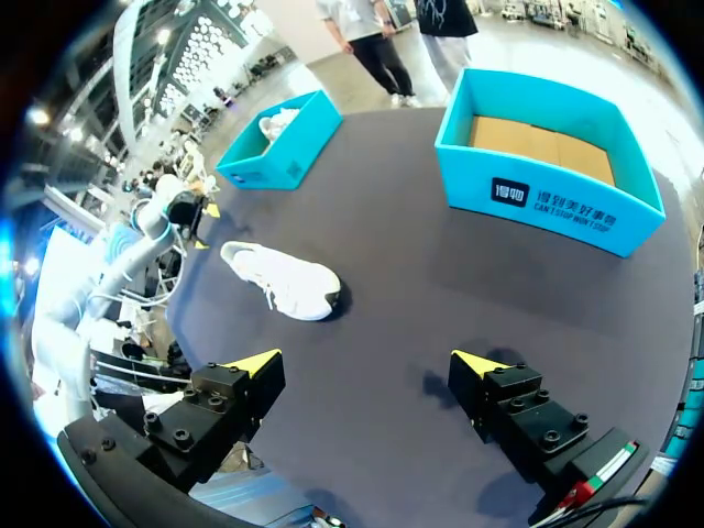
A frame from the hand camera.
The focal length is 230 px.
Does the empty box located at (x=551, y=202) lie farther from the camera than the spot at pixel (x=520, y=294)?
No.
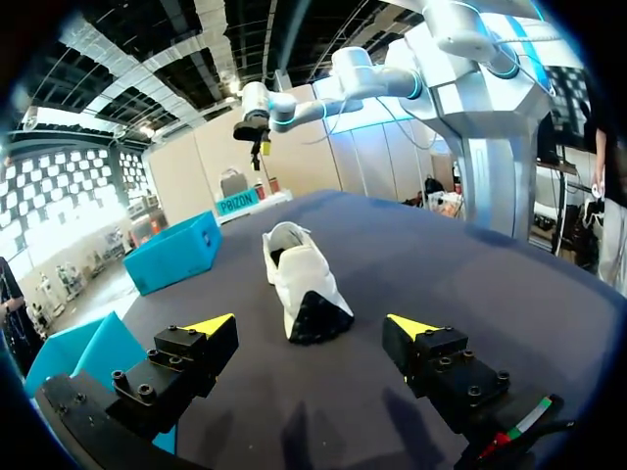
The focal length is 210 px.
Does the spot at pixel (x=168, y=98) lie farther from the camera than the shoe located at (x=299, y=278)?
Yes.
